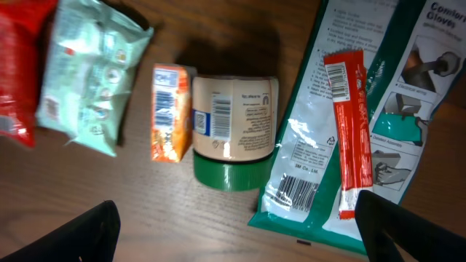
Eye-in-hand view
If a plan requires the green package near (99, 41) to be left of the gripper in the camera view, is that requirement met?
A: no
B: yes

B: yes

If a hook dragged the red snack bag near (344, 64) horizontally until it lined up with the picture's centre, would it move left or right?
A: right
B: left

B: left

Which side edge of the image is the green package close to, right or left?
A: right
B: left

B: left

